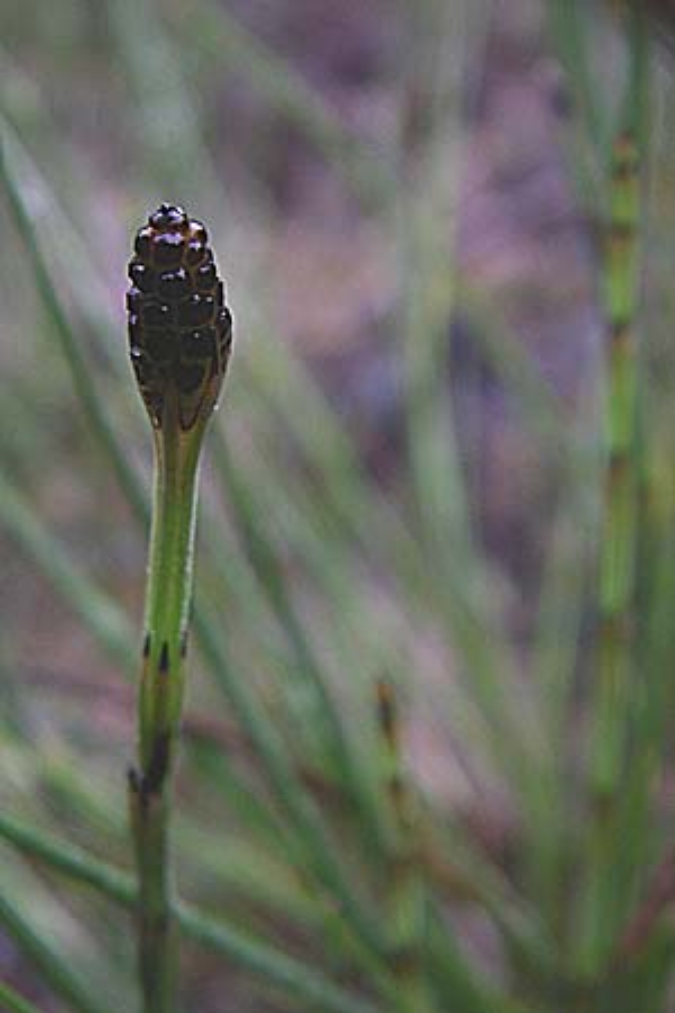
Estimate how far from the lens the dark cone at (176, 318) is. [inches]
5.4 inches
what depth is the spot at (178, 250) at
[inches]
5.3 inches
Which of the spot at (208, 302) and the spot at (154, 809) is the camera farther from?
The spot at (154, 809)
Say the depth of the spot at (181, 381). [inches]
5.6 inches
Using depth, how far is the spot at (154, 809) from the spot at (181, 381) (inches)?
1.5 inches
